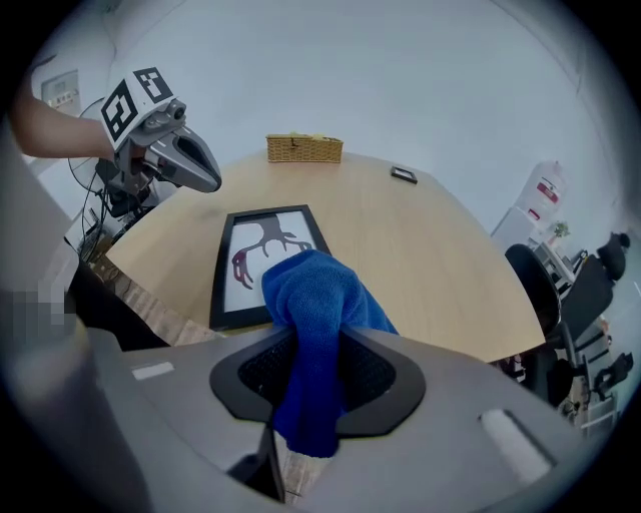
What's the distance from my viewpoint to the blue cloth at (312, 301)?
About 10.0 centimeters
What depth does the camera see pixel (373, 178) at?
About 49.3 centimeters
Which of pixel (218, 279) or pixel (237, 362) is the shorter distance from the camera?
Pixel (237, 362)
